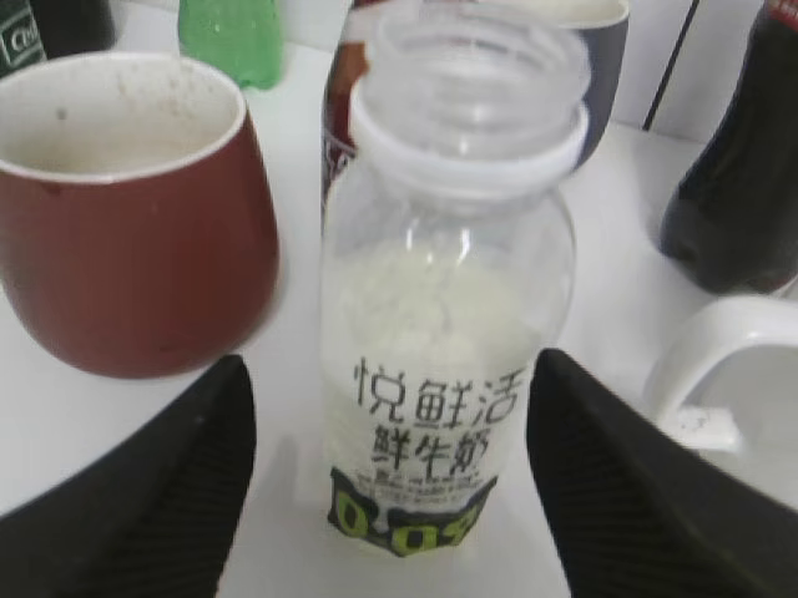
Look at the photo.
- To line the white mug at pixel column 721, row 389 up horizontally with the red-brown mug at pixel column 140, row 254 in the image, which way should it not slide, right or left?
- right
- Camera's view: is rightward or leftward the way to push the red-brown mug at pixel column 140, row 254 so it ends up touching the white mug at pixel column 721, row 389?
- rightward
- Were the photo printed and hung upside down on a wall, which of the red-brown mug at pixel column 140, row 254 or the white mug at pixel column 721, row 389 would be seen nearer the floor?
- the red-brown mug
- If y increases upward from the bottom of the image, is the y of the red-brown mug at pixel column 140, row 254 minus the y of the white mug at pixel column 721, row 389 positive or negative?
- positive
